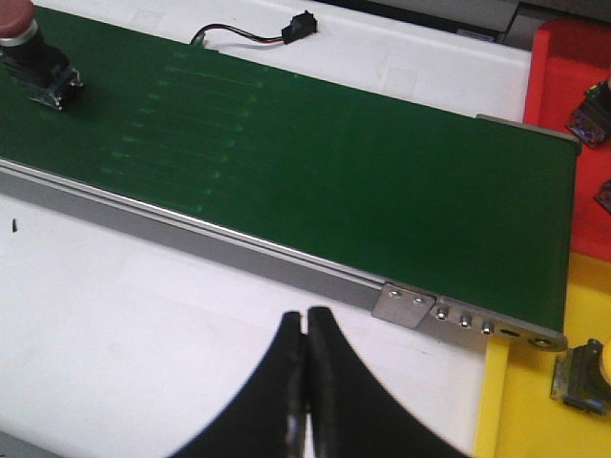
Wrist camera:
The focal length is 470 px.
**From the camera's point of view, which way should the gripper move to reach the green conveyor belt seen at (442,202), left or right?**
Right.

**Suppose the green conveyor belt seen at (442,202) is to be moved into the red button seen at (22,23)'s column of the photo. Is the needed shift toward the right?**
No.

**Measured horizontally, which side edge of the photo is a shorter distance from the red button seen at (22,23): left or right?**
Left.

